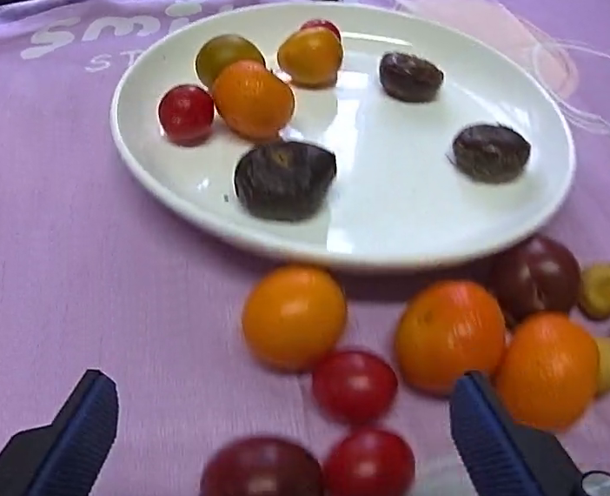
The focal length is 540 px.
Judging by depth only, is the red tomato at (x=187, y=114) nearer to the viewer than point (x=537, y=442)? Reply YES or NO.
NO.

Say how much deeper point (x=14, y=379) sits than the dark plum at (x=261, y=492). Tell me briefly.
Point (x=14, y=379) is 4.7 centimeters farther back.

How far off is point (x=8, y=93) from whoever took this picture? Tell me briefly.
Approximately 32.0 centimeters.

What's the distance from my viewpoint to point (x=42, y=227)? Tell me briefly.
The camera is 24.5 centimeters from point (x=42, y=227).

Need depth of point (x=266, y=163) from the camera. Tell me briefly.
Estimated at 24.1 centimeters.

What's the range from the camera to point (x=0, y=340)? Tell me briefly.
About 20.0 centimeters from the camera.

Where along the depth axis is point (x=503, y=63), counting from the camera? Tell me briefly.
It's about 32.9 centimeters away.

